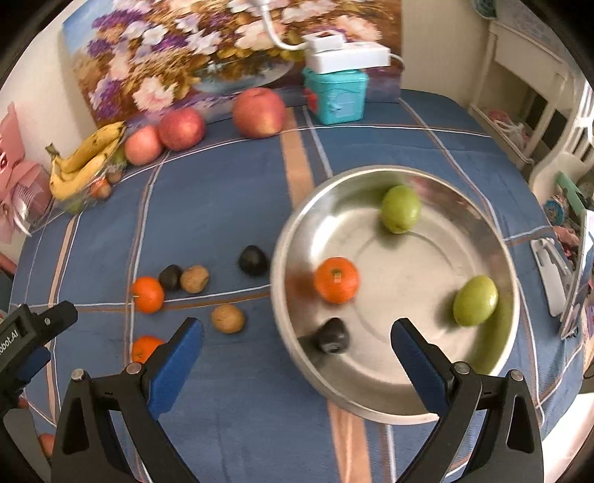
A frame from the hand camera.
which way would the steel bowl near x=411, y=274 have to go, left or right, to be in the middle of the frame horizontally?
Answer:
Left
What horizontal direction, left or right, takes the round brown fruit near x=227, y=319 to the teal box near x=335, y=96 in this picture?
Answer:
Right
Is the dark fruit near x=252, y=262 narrow enough for the robot's fingers, which open to 60 mm? (yes/no)
Answer:
Yes
Please state whether the teal box near x=335, y=96 is down or up from the round brown fruit near x=227, y=319 in the image frame.
Answer:
Up
The dark fruit near x=252, y=262 stays put; if you carried the steel bowl near x=411, y=274 there, would you move it right or left across the image?
Answer:
Left
Suppose the round brown fruit near x=227, y=319 doesn't move. Would the teal box near x=335, y=96 have to travel farther from the camera or closer to the camera to reach it?
Answer:
Closer
